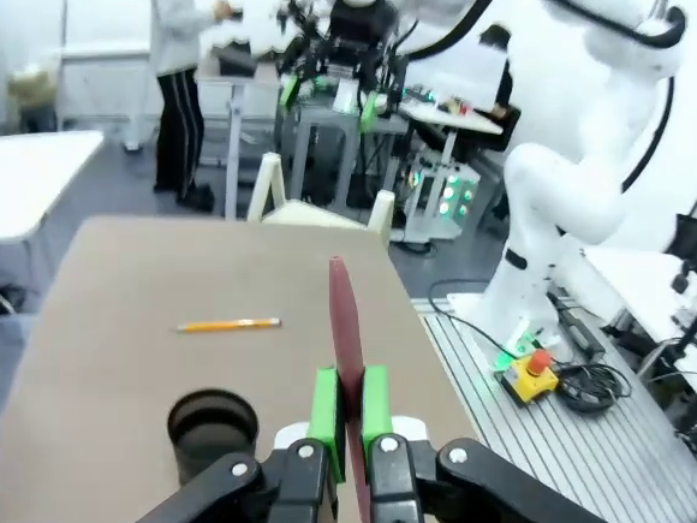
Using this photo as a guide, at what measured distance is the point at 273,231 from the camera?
2.751 ft

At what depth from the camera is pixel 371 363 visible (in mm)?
597

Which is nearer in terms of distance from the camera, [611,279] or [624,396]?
[624,396]

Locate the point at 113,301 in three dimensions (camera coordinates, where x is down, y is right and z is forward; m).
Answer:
(0.057, -0.355, 0.593)

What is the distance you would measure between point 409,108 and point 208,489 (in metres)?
2.59

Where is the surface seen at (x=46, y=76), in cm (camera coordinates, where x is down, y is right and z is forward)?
(-157.8, -252.5, 280.2)

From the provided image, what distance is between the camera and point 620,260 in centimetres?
116.5

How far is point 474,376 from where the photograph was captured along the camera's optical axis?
0.80 m

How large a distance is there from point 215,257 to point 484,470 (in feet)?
2.29

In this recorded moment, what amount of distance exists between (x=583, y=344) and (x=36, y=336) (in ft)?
3.51

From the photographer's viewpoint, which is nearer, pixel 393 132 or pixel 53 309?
pixel 53 309

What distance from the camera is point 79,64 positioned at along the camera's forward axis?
304.9cm

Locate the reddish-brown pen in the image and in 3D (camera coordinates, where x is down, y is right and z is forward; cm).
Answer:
[346, 343], at (2.6, -0.1, 13.6)

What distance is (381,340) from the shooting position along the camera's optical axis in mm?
642

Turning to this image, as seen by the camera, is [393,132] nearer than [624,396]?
No

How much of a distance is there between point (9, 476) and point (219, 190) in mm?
2772

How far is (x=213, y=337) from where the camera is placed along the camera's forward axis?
1.899ft

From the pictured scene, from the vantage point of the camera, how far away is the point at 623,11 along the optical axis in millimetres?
521
